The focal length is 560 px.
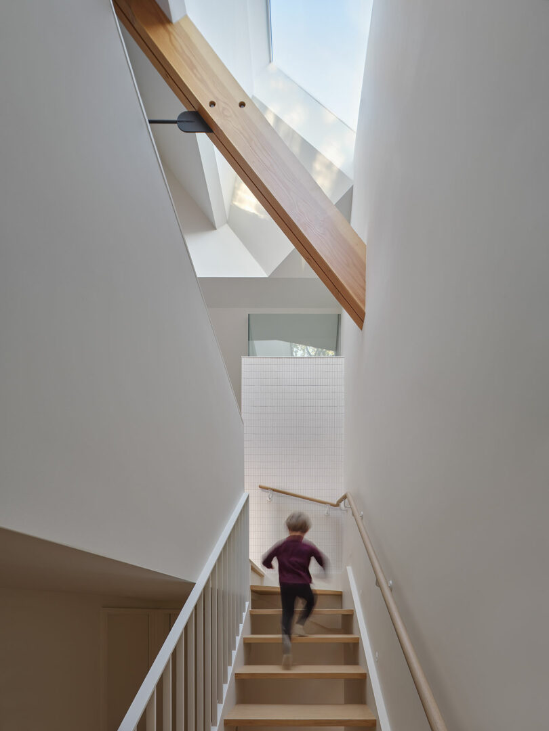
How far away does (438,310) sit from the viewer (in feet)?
6.50

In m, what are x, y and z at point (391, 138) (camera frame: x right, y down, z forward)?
(0.64, -1.25, 3.09)

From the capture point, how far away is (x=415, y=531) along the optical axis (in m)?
2.31

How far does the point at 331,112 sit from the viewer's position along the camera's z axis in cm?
538

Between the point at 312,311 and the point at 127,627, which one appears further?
the point at 312,311

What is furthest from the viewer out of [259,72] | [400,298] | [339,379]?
[339,379]

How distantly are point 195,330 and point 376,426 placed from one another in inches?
58.5

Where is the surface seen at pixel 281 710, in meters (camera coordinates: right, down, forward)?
(0.04, 2.10, 3.42)

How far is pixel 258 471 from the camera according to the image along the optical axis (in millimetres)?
6793

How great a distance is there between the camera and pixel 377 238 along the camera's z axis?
347cm

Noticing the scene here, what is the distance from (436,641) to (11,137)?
1953 millimetres

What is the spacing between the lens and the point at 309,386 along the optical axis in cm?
688

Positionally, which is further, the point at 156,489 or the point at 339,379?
the point at 339,379

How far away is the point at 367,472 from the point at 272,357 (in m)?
3.09

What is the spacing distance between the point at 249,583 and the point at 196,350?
290 cm

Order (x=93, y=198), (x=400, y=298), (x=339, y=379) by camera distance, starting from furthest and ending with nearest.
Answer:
(x=339, y=379) > (x=400, y=298) > (x=93, y=198)

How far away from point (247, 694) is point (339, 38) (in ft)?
17.6

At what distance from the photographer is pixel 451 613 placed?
1.76 metres

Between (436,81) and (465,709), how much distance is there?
2076 millimetres

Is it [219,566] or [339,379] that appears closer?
[219,566]

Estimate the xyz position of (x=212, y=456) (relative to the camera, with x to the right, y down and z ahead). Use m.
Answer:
(-0.34, 0.50, 3.08)

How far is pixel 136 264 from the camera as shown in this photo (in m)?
1.80

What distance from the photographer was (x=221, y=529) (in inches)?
133
